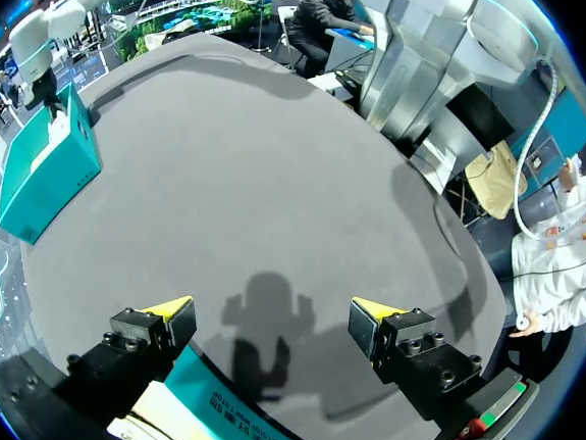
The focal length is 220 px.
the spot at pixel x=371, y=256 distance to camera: 36.6 cm
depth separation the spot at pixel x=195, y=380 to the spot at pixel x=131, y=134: 15.2 cm
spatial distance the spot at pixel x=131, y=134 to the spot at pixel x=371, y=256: 59.4 cm
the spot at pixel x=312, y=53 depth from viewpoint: 122.9 cm
